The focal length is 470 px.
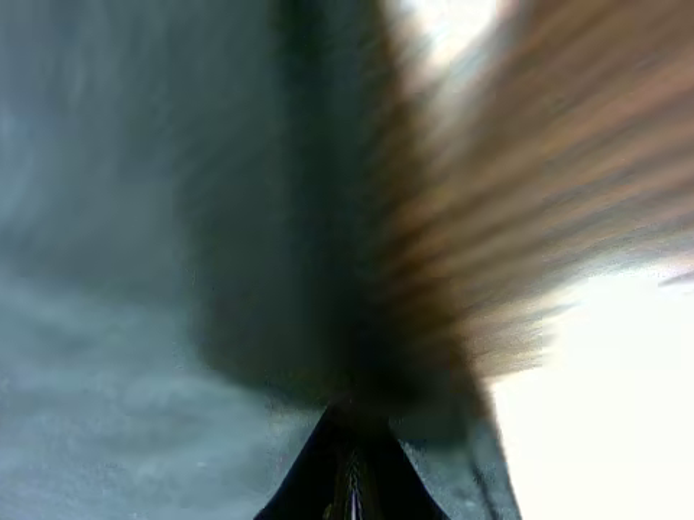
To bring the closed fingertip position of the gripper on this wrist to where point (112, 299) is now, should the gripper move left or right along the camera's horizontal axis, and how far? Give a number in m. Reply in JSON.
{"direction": "left", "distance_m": 0.049}

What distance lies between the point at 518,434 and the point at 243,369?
0.179 feet

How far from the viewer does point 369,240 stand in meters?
0.07

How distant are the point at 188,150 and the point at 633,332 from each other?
0.07 meters

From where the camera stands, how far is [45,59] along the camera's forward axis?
0.215 feet

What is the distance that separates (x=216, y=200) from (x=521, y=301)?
0.05 meters

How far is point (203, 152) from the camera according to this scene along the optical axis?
6.7cm

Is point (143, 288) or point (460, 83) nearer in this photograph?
point (460, 83)

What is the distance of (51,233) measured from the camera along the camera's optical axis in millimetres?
89

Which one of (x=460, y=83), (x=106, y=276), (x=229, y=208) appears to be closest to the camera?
(x=460, y=83)

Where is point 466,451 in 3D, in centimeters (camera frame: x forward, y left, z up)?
(9.1, -2.3, -3.8)

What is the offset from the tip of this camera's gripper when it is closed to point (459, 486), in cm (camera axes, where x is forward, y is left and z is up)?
(0.5, -2.3, -1.4)

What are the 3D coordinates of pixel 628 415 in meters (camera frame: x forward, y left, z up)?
(0.073, -0.044, -0.024)

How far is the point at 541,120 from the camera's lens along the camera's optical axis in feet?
0.16

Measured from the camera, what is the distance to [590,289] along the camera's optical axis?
6.1cm

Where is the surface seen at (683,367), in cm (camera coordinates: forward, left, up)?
(6.4, -4.7, -1.5)

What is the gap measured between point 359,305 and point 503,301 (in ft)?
0.07

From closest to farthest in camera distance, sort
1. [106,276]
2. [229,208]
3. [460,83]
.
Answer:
[460,83] → [229,208] → [106,276]

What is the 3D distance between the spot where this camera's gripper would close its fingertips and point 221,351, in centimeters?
3.1

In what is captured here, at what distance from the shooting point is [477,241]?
62 millimetres

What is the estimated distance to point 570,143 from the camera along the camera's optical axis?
5.0 centimetres

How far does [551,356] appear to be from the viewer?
7.0 cm

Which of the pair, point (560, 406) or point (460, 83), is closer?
point (460, 83)

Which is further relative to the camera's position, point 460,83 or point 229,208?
point 229,208

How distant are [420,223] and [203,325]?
51 mm
